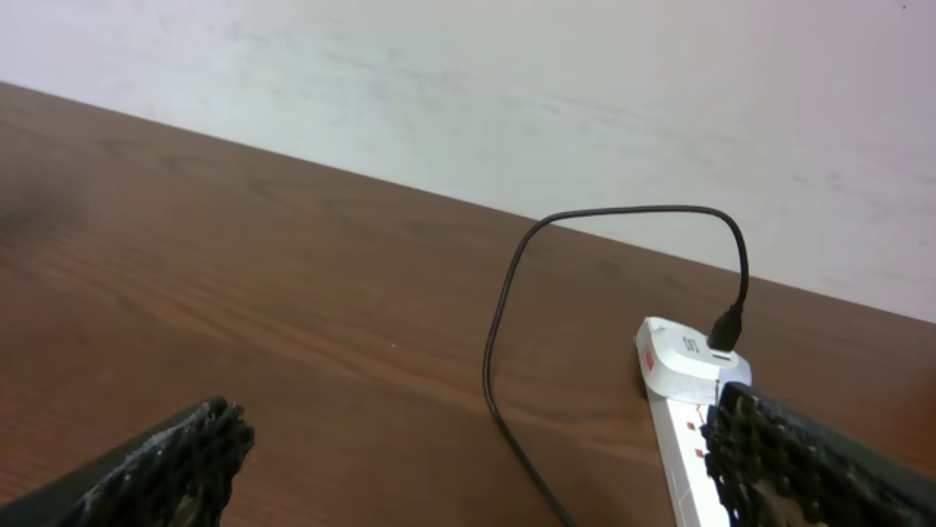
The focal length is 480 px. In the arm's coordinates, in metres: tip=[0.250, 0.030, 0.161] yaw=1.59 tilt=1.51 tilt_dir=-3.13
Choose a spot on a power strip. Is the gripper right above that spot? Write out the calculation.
Power strip: pixel (670, 417)
Where the gripper would land: below the picture
Offset right in the picture ≈ 0.169 m
Offset up in the picture ≈ 0.169 m
Picture right, in the arm's axes = (cos(yaw), sin(yaw)) = (cos(1.59), sin(1.59)) = (-0.019, 1.000)
Picture up, in the arm's axes = (-sin(yaw), cos(yaw)) = (-1.000, -0.019)
Move = offset right × picture right + offset up × picture up = 0.169 × (-0.019, 1.000) + 0.169 × (-1.000, -0.019) = (-0.172, 0.166) m
Goal = tip + move = (0.250, 0.030) + (-0.172, 0.166) = (0.078, 0.196) m
Distance to move = √((-0.172)² + 0.166²) = 0.239 m
Lined up (within 0.02 m)? 0.239 ≥ 0.02, so no
